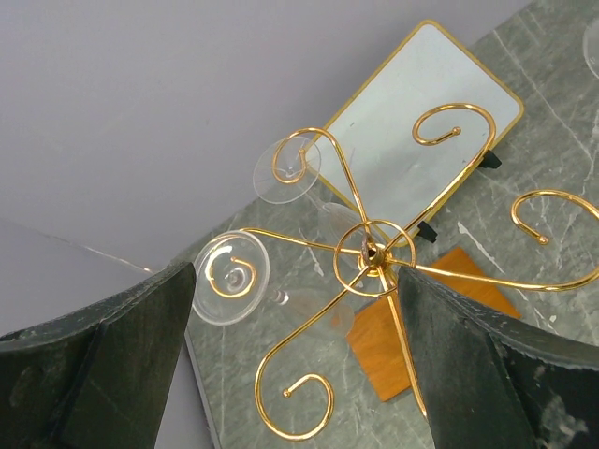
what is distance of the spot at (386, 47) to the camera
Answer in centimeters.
Roughly 60.0 centimeters.
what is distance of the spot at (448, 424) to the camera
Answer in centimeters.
Roughly 9.8 centimeters.
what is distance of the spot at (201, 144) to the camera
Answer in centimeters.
Roughly 59.3 centimeters.
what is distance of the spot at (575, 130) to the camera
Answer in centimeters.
Roughly 53.4 centimeters.
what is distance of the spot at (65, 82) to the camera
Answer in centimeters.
Roughly 43.8 centimeters.
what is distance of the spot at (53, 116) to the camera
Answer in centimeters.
Roughly 45.9 centimeters.
